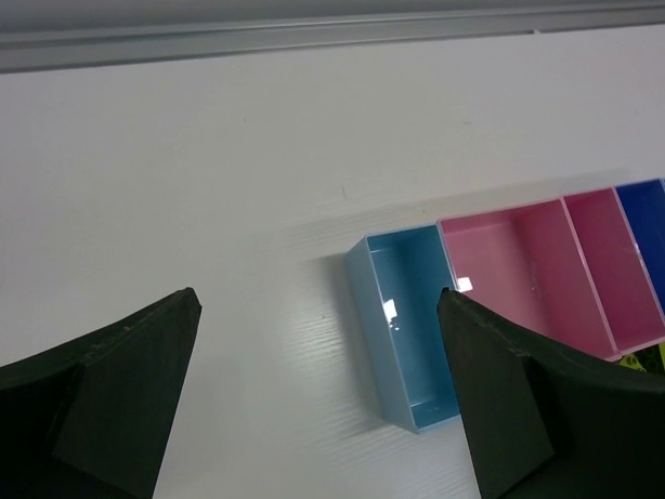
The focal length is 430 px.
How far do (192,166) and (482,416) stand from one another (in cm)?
37.8

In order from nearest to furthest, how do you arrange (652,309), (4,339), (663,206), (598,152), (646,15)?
1. (4,339)
2. (652,309)
3. (663,206)
4. (598,152)
5. (646,15)

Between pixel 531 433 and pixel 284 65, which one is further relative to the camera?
pixel 284 65

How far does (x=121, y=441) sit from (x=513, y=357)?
0.090m

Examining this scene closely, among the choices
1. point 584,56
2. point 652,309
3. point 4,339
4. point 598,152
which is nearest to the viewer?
point 4,339

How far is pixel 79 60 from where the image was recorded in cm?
42.6

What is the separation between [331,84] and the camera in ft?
1.585

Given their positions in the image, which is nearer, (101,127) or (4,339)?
(4,339)

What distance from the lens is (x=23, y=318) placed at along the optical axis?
0.349 meters

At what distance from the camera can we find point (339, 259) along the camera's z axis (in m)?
0.431

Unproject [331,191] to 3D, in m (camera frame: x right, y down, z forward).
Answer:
(0.000, -0.062, 0.448)

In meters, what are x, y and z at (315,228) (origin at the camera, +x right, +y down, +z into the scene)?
(-0.017, -0.021, 0.433)

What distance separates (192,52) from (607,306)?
0.548 meters

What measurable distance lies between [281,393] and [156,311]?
286 millimetres

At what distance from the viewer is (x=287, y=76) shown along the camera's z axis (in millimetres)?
471

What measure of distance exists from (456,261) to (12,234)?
0.423 metres

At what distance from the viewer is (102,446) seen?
0.090 m

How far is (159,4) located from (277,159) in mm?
214

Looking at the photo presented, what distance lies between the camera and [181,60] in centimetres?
45.7

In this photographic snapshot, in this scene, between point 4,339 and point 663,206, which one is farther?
point 663,206

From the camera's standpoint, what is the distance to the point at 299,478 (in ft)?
1.214

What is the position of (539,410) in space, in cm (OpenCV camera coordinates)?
(3.8, 3.0, 7.8)

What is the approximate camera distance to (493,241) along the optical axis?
0.481 meters
